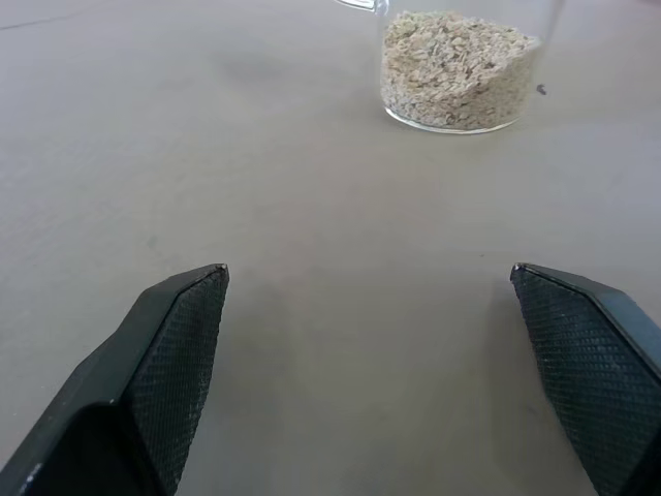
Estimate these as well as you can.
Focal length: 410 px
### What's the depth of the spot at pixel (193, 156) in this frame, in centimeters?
About 15.0 cm

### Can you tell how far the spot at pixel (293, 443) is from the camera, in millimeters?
About 82 mm

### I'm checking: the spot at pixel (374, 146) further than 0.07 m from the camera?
Yes

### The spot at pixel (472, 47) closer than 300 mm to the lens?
Yes

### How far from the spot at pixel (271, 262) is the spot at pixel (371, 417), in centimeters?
About 5.0 cm

